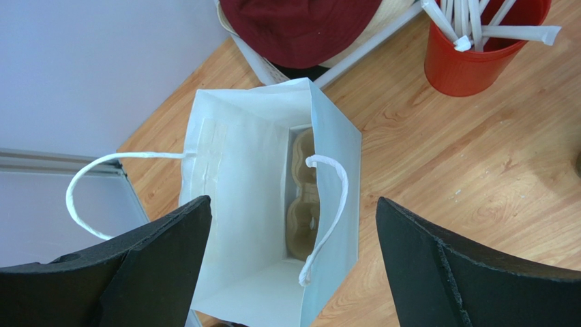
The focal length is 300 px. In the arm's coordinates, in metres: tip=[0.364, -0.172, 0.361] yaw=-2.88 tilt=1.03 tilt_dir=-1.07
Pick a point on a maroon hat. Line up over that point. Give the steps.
Maroon hat: pixel (297, 30)
Spot straight below the gripper: (375, 199)
Gap right in the image: about -0.076 m
Gap up in the image: about 0.218 m
Image right, in the arm's axes = (cos(yaw), sin(yaw)) = (cos(-2.88), sin(-2.88)) = (-0.966, -0.259)
Image up, in the arm's axes = (-sin(yaw), cos(yaw)) = (0.259, -0.966)
Move = gap right * image right + gap up * image up = -0.076 * (-0.966, -0.259) + 0.218 * (0.259, -0.966) = (0.130, -0.191) m
New position = tip + move = (0.364, -0.172) + (0.130, -0.191) = (0.494, -0.363) m
Distance to move = sqrt(0.130^2 + (-0.191)^2) = 0.231 m
Lined up to begin with (within 0.02 m)? 0.231 >= 0.02, so no
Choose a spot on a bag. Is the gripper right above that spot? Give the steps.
Bag: pixel (261, 289)
Spot straight below the gripper: (375, 199)
Gap right in the image: about -0.102 m
Gap up in the image: about -0.100 m
Image right, in the arm's axes = (cos(yaw), sin(yaw)) = (cos(-2.88), sin(-2.88)) = (-0.966, -0.259)
Image up, in the arm's axes = (-sin(yaw), cos(yaw)) = (0.259, -0.966)
Move = gap right * image right + gap up * image up = -0.102 * (-0.966, -0.259) + (-0.100) * (0.259, -0.966) = (0.073, 0.123) m
New position = tip + move = (0.364, -0.172) + (0.073, 0.123) = (0.437, -0.049) m
Distance to move = sqrt(0.073^2 + 0.123^2) = 0.143 m
Lined up (within 0.02 m)? 0.143 >= 0.02, so no
